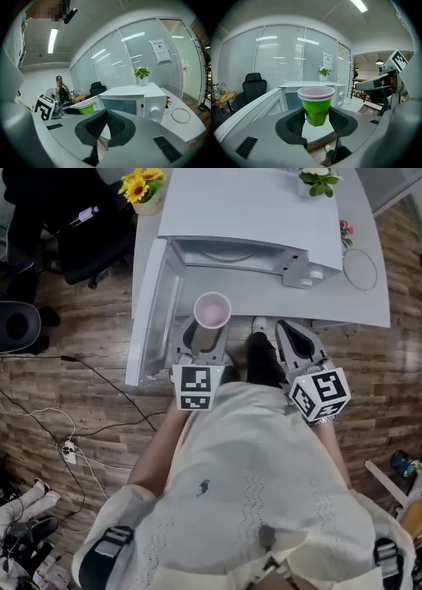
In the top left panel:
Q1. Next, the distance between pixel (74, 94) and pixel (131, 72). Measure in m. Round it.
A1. 8.3 m

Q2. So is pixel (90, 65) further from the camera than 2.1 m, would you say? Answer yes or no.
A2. yes

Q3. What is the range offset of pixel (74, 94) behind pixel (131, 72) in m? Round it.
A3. 5.0 m

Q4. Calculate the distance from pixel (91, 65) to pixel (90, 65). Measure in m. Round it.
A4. 0.2 m

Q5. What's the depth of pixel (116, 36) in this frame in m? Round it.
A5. 2.4 m

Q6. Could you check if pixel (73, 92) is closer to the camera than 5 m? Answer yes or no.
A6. no

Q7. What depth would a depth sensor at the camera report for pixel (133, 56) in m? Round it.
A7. 2.1 m

